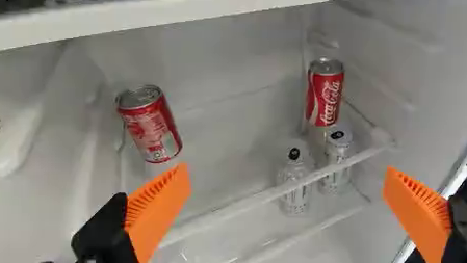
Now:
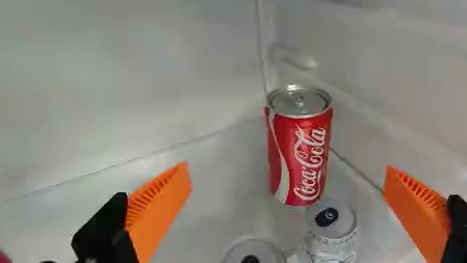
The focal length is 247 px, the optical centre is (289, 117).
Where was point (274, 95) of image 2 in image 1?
[313, 63]
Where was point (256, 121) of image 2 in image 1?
[297, 78]
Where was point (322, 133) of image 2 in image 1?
[338, 84]
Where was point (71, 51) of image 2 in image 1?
[199, 33]
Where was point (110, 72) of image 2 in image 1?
[216, 45]
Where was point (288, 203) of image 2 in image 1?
[316, 124]
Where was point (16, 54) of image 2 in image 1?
[173, 34]
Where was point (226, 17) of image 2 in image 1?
[282, 11]
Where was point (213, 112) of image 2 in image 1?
[269, 73]
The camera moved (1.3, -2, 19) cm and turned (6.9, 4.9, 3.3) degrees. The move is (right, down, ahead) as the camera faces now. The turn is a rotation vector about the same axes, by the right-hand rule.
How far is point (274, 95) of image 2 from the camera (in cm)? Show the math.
In image 1: (313, 63)
Lens distortion: small
With the camera's turn undone = (313, 63) rotated by (-6.9, -4.9, -3.3) degrees = (289, 93)
Disparity in x = 289 - 274 = 15 px
Pixels from centre = 289 - 289 = 0 px
Depth = (focal length · move right - pixels from centre · move ahead) / disparity = (247 · 1.3 - 0 · 19) / 15 = (321.1 - 0) / 15 = 321.1 / 15 = 21.4 cm
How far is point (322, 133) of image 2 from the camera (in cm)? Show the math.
In image 1: (338, 84)
Lens distortion: small
With the camera's turn undone = (338, 84) rotated by (-6.9, -4.9, -3.3) degrees = (315, 112)
Disparity in y = 112 - 133 = -21 px
Pixels from centre = 112 - 117 = -5 px
Depth = (focal length · move down - pixels from centre · move ahead) / disparity = (247 · (-2) - (-5) · 19) / (-21) = (-494 - (-95)) / (-21) = -399 / (-21) = 19.0 cm
